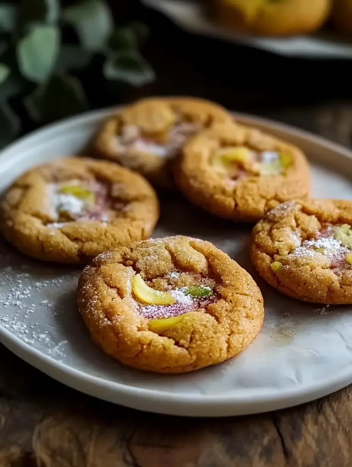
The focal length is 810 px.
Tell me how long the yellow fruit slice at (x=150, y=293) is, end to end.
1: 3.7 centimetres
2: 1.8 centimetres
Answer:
2
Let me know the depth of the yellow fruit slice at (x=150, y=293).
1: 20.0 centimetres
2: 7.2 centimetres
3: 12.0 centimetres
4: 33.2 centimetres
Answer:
4
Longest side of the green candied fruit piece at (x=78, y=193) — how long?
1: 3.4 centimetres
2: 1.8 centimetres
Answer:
2
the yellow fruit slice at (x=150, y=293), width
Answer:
0.7 centimetres
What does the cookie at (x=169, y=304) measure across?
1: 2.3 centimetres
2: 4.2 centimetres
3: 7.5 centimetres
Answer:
3
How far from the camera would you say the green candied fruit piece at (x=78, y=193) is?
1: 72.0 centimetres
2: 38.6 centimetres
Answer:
2
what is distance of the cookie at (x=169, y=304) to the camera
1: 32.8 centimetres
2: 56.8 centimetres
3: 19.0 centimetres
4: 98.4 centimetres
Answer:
1
